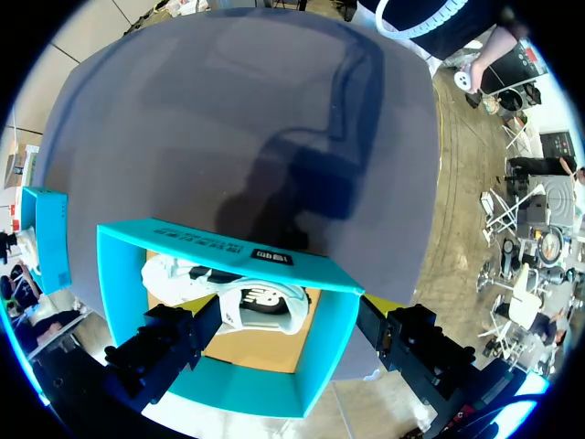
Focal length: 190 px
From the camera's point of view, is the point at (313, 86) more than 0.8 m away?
No
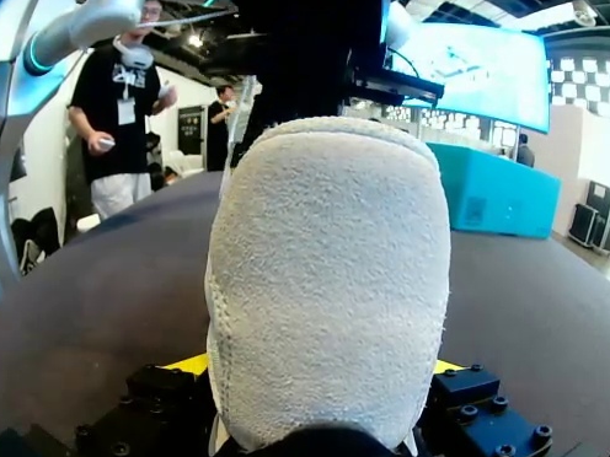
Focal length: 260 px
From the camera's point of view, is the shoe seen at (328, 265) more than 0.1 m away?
No
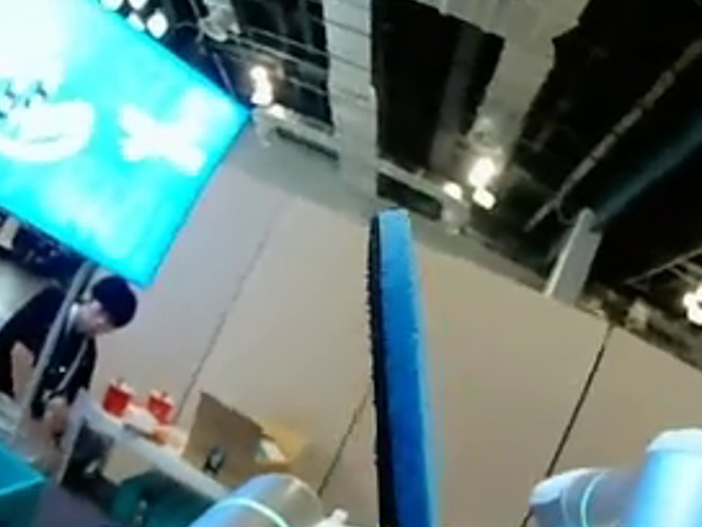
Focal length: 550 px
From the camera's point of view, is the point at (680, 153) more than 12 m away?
No
